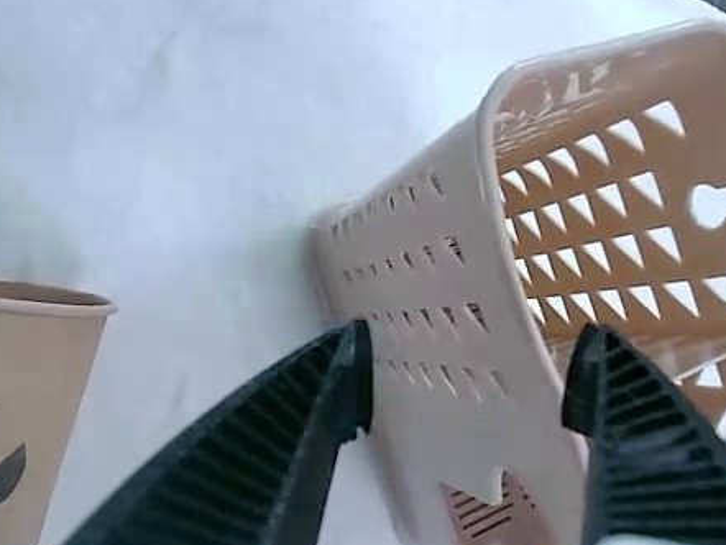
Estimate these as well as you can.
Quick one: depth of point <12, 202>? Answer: 0.262 meters.
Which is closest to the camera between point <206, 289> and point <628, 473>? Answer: Point <628, 473>.
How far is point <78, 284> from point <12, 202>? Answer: 0.035 meters.
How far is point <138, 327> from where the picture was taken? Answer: 0.268 meters.
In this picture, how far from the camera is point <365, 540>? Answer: 0.281 meters.
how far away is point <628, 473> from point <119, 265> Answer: 0.215 meters.
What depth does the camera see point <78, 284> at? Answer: 0.265 meters.
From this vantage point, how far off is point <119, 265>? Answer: 0.269 meters.
